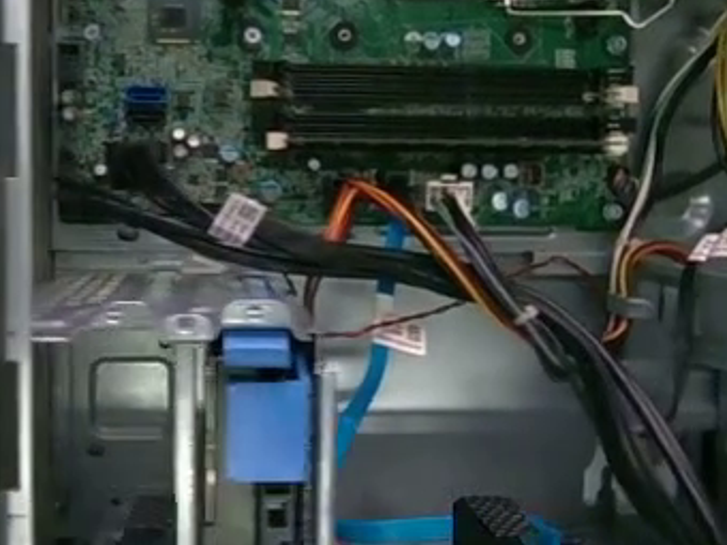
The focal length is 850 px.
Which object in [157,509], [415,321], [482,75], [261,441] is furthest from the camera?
[482,75]

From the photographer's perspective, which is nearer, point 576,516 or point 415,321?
point 415,321

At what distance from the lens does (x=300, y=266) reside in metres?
0.30

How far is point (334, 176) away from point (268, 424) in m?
0.16

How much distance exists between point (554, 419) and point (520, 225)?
0.10 metres

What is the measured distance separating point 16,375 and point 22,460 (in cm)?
2.1

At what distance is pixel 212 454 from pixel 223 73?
178 millimetres

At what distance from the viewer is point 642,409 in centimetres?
30.9

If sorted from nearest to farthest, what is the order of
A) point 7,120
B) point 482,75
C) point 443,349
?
point 7,120
point 482,75
point 443,349

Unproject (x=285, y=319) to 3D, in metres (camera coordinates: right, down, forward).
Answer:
(-0.020, 0.012, 0.220)

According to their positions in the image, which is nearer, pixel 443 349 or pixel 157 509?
pixel 157 509

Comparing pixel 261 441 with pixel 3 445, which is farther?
pixel 261 441

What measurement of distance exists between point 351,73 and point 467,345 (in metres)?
0.14

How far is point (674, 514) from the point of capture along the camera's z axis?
28.2 cm

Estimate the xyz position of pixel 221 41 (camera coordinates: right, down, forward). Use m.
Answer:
(-0.059, -0.096, 0.344)

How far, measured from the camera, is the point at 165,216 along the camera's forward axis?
294 mm

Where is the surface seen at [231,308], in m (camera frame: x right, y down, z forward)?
(-0.034, 0.009, 0.217)

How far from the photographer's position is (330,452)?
9.31 inches

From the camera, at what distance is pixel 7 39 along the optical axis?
19.0cm

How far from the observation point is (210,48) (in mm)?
344

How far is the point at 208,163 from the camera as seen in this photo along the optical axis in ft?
1.14

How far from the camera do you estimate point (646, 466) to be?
28.6 cm

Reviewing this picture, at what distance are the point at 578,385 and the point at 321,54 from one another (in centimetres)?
16.5
